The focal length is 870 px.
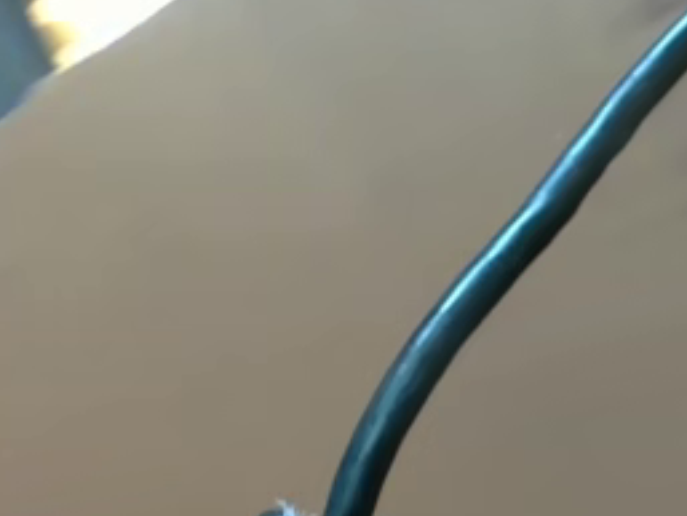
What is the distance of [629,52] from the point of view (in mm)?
428

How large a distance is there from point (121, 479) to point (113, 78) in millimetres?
309

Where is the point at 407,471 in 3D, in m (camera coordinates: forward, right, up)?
(0.558, 0.041, -0.137)

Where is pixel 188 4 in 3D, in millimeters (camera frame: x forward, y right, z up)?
(522, -94, 154)

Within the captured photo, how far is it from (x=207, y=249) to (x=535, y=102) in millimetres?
237

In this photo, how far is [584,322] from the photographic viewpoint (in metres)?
0.481

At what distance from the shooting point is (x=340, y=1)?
480mm

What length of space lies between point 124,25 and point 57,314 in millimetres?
228

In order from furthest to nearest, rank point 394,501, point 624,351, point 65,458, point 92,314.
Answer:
point 65,458, point 92,314, point 394,501, point 624,351

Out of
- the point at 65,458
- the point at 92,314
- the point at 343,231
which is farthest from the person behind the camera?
the point at 65,458

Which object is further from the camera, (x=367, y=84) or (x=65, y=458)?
(x=65, y=458)

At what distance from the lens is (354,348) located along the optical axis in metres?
0.548

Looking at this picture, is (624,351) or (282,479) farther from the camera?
(282,479)

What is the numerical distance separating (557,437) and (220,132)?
274 mm

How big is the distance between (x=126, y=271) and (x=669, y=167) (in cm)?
36.4

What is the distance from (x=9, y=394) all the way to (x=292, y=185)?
0.333 metres

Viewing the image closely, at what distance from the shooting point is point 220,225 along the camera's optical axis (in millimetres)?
563

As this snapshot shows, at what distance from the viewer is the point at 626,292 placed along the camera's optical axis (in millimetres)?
466

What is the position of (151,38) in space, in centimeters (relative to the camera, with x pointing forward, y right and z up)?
(54.1, -12.0, 13.8)

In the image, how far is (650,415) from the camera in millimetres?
481

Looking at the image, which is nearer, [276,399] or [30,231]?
[276,399]

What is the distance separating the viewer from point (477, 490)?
1.776 feet

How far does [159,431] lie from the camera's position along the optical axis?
642 mm
